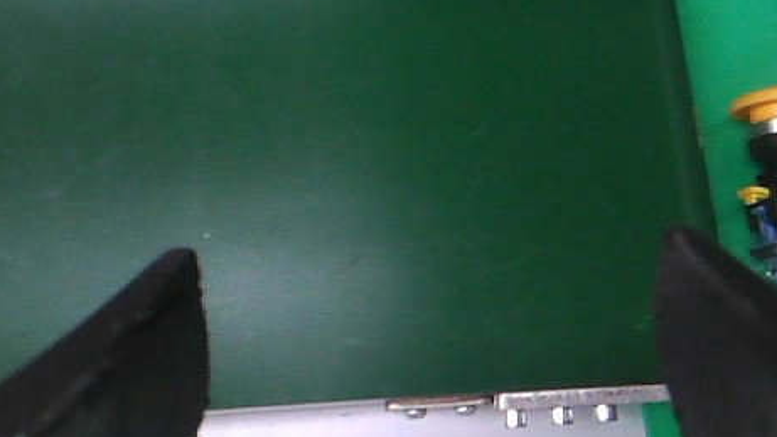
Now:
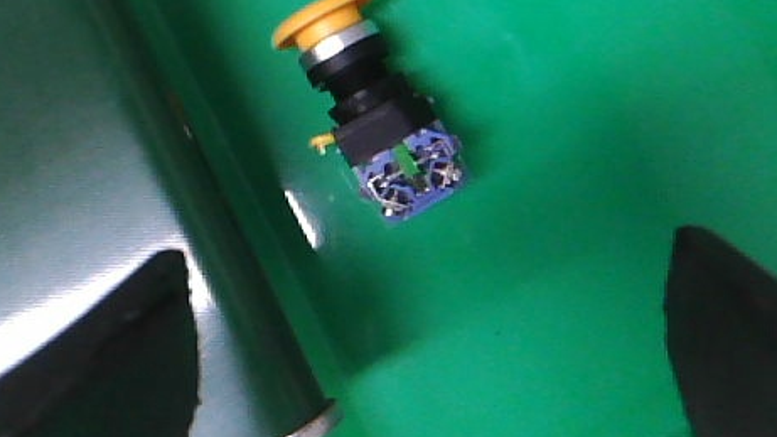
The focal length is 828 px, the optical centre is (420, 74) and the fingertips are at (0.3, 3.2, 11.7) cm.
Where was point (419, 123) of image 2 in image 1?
out of view
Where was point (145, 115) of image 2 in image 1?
[675, 115]
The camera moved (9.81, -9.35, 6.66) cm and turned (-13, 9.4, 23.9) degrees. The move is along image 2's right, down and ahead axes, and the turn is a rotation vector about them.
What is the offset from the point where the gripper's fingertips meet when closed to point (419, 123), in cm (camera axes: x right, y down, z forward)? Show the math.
In image 1: out of view, so can't triangulate
Estimated depth ≈ 26.5 cm
Right of the camera = (x - centre x) * depth / focal length = (419 - 420) * 26.5 / 828 = 0.0 cm
Down from the camera = (y - centre y) * depth / focal length = (123 - 74) * 26.5 / 828 = 1.6 cm
From the fingertips = (right, down, depth) - fingertips = (0.0, 1.6, 26.5) - (0.3, 3.2, 11.7) = (-0.3, -1.6, 14.8) cm
Between the fingers? no
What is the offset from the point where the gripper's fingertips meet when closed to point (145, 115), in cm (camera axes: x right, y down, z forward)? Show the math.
In image 1: (675, 115)
Lens distortion: small
With the camera's turn undone = (675, 115) rotated by (13, -9.4, -23.9) degrees = (496, -147)
Parallax in x = 496 - 145 = 351 px
Pixels from centre = 496 - 420 = 76 px
Depth = (focal length * move right - pixels from centre * move ahead) / parallax = (828 * 9.81 - 76 * 6.66) / 351 = (8122.68 - 506.16) / 351 = 7616.52 / 351 = 21.7 cm
Right of the camera = (x - centre x) * depth / focal length = (145 - 420) * 21.7 / 828 = -7.2 cm
Down from the camera = (y - centre y) * depth / focal length = (115 - 74) * 21.7 / 828 = 1.1 cm
From the fingertips = (right, down, depth) - fingertips = (-7.2, 1.1, 21.7) - (0.3, 3.2, 11.7) = (-7.5, -2.1, 10.0) cm
Between the fingers? no
